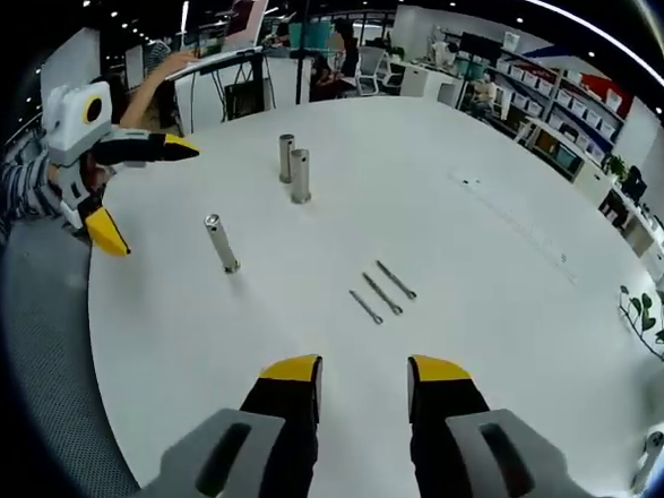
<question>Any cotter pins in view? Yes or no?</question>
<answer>Yes</answer>
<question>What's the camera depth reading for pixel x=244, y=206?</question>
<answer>28.3 cm</answer>
